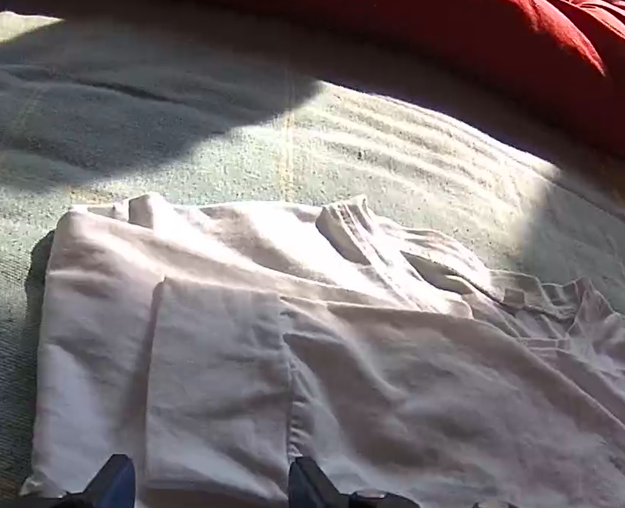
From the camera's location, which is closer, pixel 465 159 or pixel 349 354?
pixel 349 354

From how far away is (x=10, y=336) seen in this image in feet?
0.637

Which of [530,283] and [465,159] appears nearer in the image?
[530,283]

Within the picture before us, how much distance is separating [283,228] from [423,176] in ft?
0.470

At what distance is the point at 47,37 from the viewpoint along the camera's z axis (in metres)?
0.362

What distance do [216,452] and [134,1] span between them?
1.344ft

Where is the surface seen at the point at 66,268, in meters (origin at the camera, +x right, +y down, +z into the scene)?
(-0.101, 0.004, 0.217)

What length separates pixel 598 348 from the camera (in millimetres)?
337

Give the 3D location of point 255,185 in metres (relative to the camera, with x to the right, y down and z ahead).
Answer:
(-0.031, -0.038, 0.314)

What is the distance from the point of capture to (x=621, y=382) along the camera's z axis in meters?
0.322

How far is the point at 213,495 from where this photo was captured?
0.169 m

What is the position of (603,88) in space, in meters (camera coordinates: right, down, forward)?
(0.336, -0.195, 0.564)

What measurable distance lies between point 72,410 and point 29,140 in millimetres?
175

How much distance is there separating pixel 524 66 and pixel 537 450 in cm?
43.0

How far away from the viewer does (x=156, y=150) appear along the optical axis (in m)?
0.308

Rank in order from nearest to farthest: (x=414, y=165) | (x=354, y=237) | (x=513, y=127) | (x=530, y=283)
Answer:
(x=354, y=237)
(x=530, y=283)
(x=414, y=165)
(x=513, y=127)

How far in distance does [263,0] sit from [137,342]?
15.25 inches

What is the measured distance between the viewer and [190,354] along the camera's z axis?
205mm

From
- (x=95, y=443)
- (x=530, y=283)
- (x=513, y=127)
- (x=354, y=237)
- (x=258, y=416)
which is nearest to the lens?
(x=95, y=443)

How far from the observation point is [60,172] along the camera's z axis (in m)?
0.269

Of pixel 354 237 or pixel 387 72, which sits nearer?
pixel 354 237

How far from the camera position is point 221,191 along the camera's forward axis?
0.301 meters

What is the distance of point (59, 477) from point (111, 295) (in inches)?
3.16
